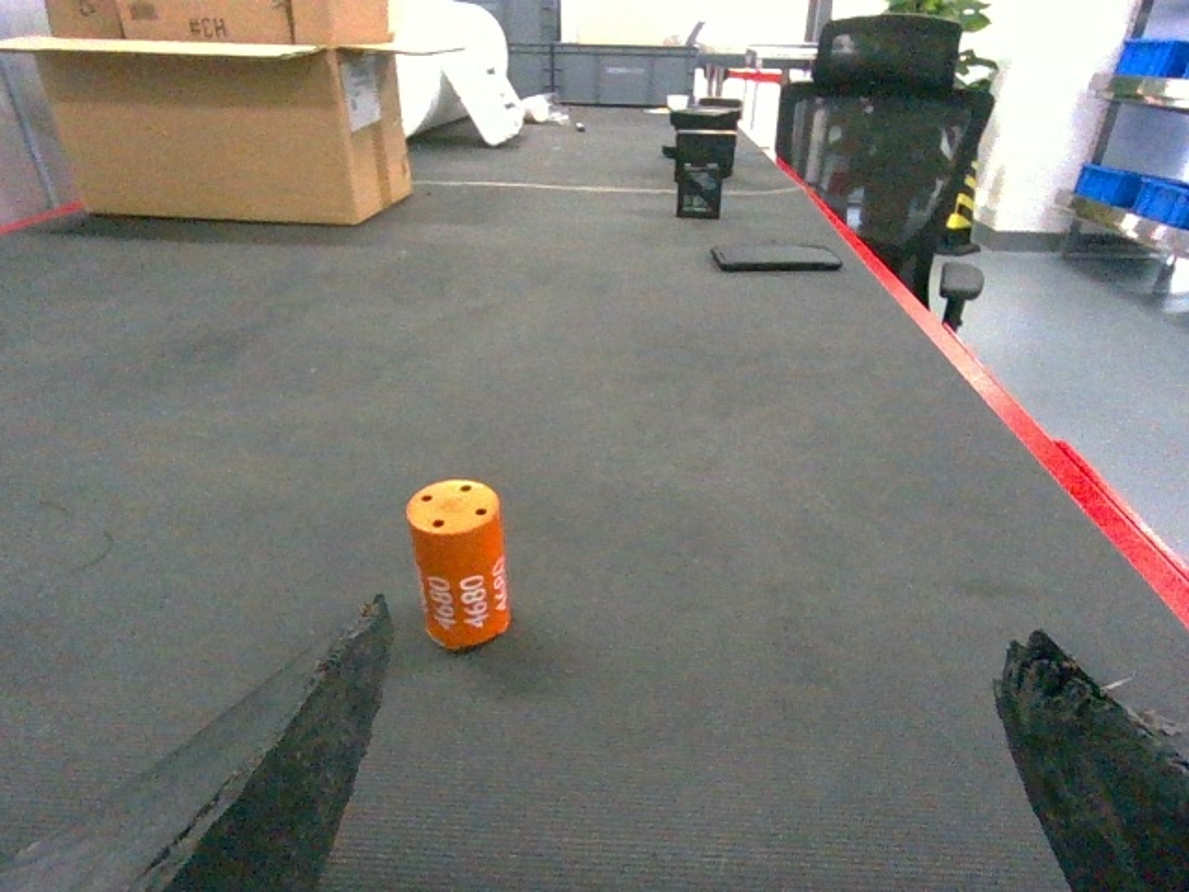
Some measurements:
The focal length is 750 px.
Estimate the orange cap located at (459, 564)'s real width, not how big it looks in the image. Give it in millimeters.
44 mm
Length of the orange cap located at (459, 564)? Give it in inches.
3.5 in
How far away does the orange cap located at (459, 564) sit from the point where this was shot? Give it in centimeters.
36.0 cm
